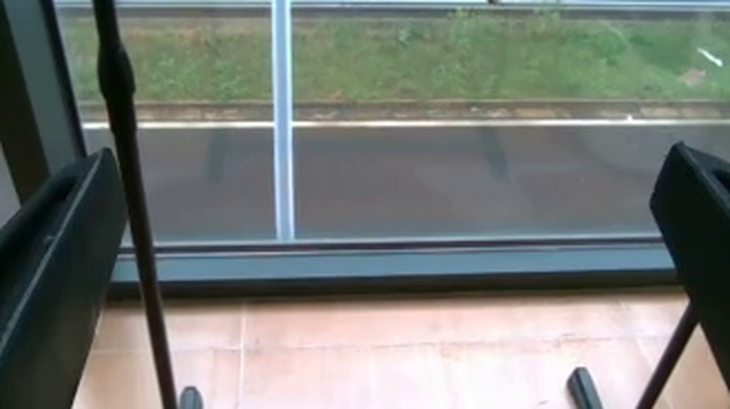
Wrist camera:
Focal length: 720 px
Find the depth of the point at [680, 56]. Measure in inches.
19
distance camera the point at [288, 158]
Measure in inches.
20
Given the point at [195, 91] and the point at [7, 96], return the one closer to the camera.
point at [7, 96]
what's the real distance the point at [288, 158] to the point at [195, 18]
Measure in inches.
5
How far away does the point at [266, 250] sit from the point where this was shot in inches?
21
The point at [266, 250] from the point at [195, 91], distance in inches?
5
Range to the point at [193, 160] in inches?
19
